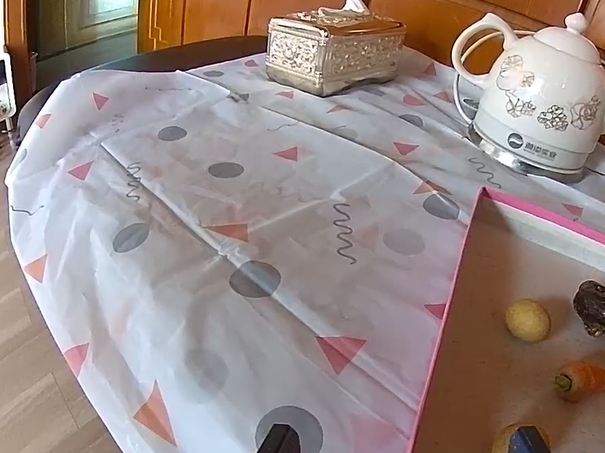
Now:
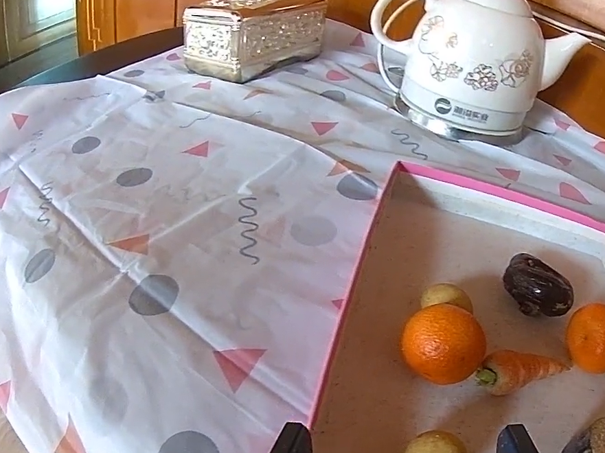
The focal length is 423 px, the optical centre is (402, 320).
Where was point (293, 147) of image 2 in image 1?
[383, 163]
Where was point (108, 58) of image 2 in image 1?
[178, 57]
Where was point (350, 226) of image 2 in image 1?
[437, 241]
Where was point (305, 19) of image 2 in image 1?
[385, 43]
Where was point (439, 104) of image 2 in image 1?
[511, 139]
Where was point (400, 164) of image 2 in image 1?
[484, 190]
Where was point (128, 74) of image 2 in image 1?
[207, 73]
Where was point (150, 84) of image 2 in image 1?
[233, 86]
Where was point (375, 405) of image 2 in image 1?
[467, 399]
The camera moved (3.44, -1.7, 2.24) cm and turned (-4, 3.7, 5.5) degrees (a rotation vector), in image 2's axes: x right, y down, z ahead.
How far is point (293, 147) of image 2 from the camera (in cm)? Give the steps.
Same point in image 1: (383, 163)
Lens distortion: too large to triangulate
Depth by eye ~ 31.8 cm
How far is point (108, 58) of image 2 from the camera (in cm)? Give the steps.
Same point in image 1: (178, 57)
Lens distortion: too large to triangulate
Depth by eye ~ 44.2 cm
